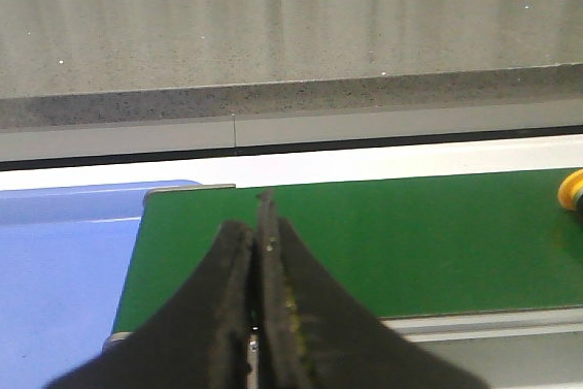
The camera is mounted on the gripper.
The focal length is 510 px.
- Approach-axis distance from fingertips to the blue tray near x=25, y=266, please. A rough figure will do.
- 29 cm ahead.
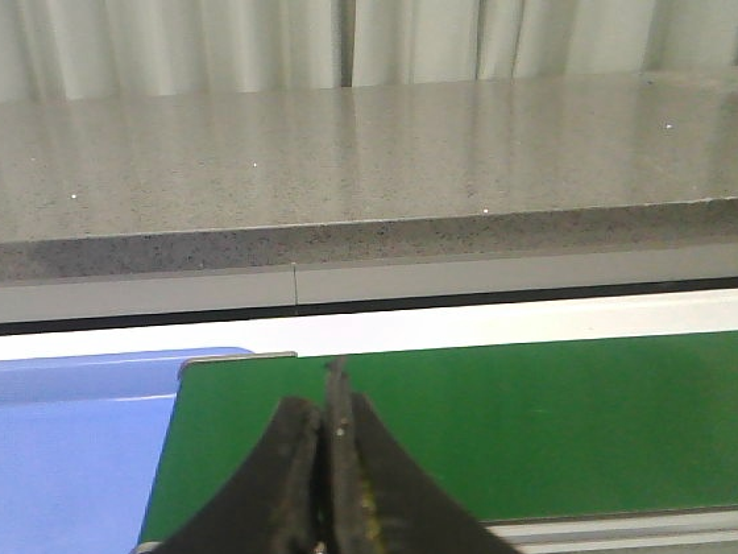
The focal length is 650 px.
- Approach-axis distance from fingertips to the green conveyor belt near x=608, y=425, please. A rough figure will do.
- 22 cm ahead.
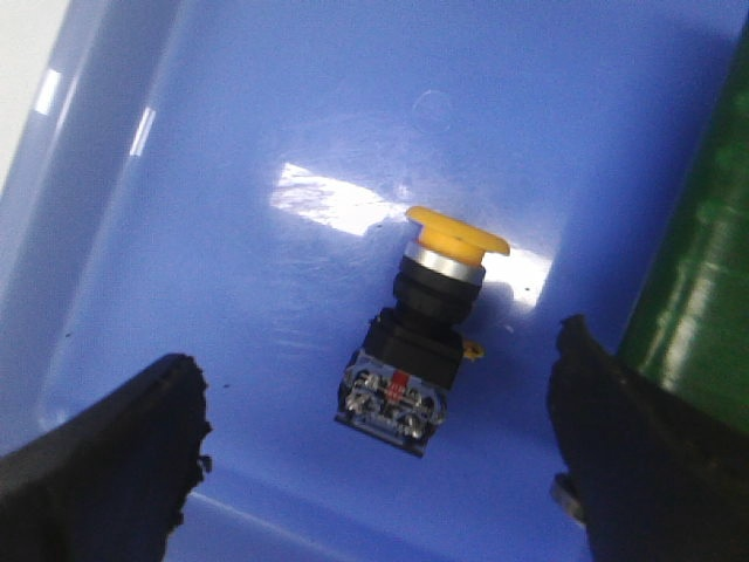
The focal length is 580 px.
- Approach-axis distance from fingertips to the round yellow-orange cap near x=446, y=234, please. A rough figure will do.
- 8 cm ahead.
